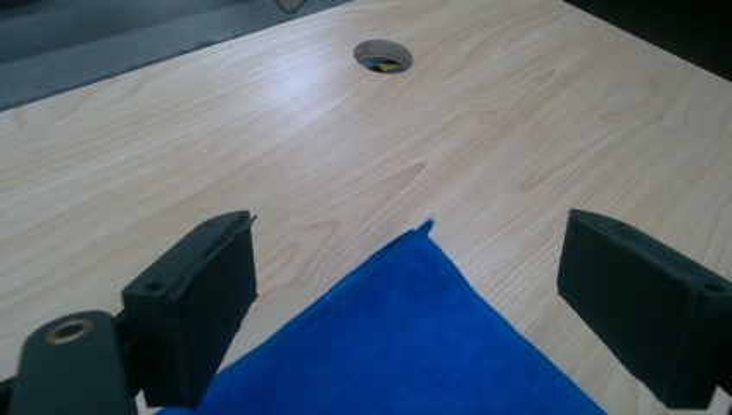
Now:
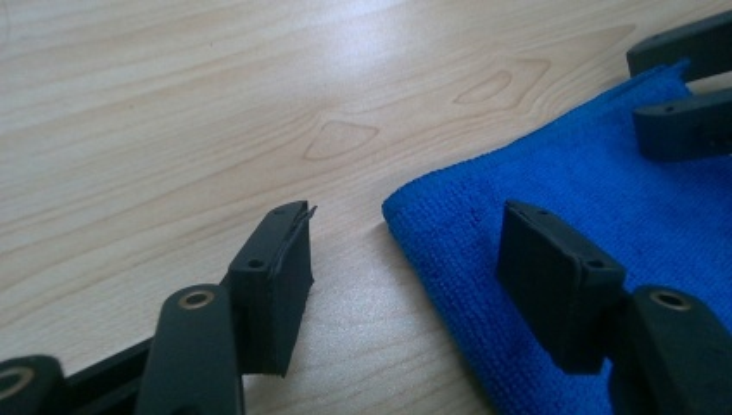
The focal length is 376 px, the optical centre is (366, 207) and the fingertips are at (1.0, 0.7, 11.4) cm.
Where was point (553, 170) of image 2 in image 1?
[311, 352]
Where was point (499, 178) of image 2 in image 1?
[256, 378]
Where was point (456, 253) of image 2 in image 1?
out of view
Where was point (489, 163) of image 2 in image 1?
[253, 358]
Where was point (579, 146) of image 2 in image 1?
[343, 316]
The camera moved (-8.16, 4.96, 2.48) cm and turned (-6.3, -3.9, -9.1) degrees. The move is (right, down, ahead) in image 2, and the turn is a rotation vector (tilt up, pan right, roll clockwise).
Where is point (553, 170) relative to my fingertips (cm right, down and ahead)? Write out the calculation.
Same point in image 1: (311, 352)
Lens distortion: small
With the camera's turn undone = (311, 352) rotated by (6.3, 3.9, 9.1) degrees = (320, 297)
Disparity in x = 320 − 553 = -233 px
Pixels from centre = 320 − 366 = -46 px
Depth = (focal length × move right − pixels from centre × move ahead) / disparity = (376 × (-8.16) − (-46) × 2.48) / (-233) = (-3068.16 − (-114.08)) / (-233) = -2954.08 / (-233) = 12.7 cm
Right of the camera = (x − centre x) × depth / focal length = (553 − 366) × 12.7 / 376 = 6.3 cm
Down from the camera = (y − centre y) × depth / focal length = (170 − 207) × 12.7 / 376 = -1.2 cm
From the fingertips = (right, down, depth) − fingertips = (6.3, -1.2, 12.7) − (1.0, 0.7, 11.4) = (5.3, -1.9, 1.3) cm
Would closing now pinch that exact spot? no
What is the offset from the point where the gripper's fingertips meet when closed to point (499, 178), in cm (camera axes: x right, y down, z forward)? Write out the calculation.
Same point in image 1: (256, 378)
Lens distortion: small
With the camera's turn undone = (256, 378) rotated by (6.3, 3.9, 9.1) degrees = (266, 312)
Disparity in x = 266 − 499 = -233 px
Pixels from centre = 266 − 366 = -100 px
Depth = (focal length × move right − pixels from centre × move ahead) / disparity = (376 × (-8.16) − (-100) × 2.48) / (-233) = (-3068.16 − (-248)) / (-233) = -2820.16 / (-233) = 12.1 cm
Right of the camera = (x − centre x) × depth / focal length = (499 − 366) × 12.1 / 376 = 4.3 cm
Down from the camera = (y − centre y) × depth / focal length = (178 − 207) × 12.1 / 376 = -0.9 cm
From the fingertips = (right, down, depth) − fingertips = (4.3, -0.9, 12.1) − (1.0, 0.7, 11.4) = (3.3, -1.6, 0.7) cm
Would closing now pinch that exact spot? maybe
